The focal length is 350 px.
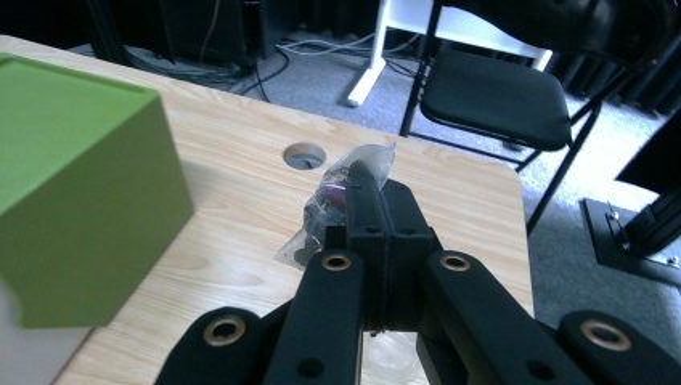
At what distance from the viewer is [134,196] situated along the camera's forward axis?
0.804 feet

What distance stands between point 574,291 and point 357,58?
1.51m

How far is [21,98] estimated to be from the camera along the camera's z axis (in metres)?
0.23

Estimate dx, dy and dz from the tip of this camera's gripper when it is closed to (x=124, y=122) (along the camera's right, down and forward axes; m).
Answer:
(-0.145, -0.051, 0.107)

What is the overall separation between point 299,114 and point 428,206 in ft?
0.69

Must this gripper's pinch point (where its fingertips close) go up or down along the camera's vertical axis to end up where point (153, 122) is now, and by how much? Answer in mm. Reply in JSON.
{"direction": "up", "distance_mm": 56}

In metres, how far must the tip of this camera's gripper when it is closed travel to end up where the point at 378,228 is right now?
0.03

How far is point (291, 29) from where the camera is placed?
6.566ft

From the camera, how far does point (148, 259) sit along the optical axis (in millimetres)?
280

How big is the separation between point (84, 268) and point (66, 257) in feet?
0.06

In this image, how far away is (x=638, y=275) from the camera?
1055mm

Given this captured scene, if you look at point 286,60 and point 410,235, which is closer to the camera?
point 410,235

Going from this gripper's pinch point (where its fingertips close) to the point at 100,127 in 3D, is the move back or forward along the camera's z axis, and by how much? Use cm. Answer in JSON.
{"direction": "forward", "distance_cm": 9.8}

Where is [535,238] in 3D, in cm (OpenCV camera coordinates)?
(64.2, 15.2, 114.0)

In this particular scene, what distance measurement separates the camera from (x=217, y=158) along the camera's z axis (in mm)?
391

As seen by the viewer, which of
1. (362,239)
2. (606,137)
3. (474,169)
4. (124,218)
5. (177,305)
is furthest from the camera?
(606,137)

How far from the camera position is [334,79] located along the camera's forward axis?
5.763 ft

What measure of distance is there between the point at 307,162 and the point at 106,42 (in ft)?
4.51

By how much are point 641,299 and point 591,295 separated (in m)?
0.15

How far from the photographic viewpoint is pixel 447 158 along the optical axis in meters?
0.43

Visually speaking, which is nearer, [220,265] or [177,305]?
[177,305]

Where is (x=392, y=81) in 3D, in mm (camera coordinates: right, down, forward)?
(271, -572, 1795)

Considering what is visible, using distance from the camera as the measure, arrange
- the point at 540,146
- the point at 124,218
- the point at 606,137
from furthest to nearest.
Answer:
the point at 606,137, the point at 540,146, the point at 124,218

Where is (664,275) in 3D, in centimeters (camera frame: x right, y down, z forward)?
(98.4, 25.2, 105.3)

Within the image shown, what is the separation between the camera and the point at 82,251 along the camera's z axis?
212 mm

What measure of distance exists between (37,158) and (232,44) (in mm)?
1513
